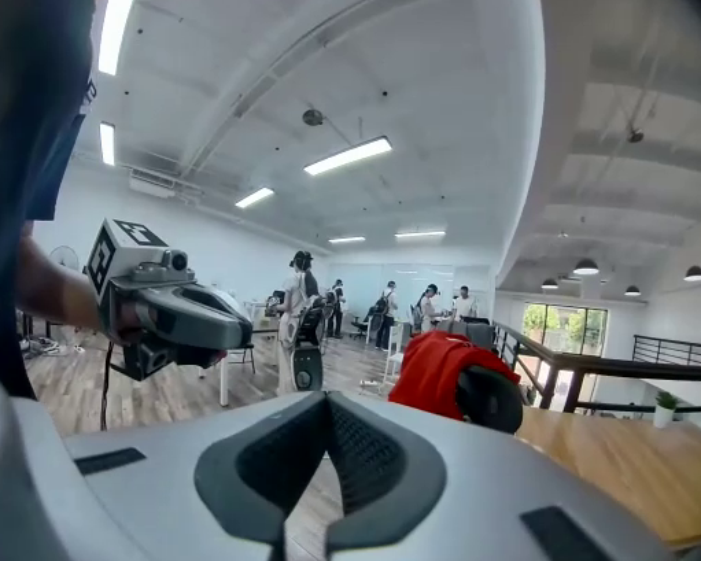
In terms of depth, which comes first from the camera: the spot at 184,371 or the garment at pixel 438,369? the garment at pixel 438,369
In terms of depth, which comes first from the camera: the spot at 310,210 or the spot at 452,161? the spot at 452,161
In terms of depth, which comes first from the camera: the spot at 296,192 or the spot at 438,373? the spot at 438,373
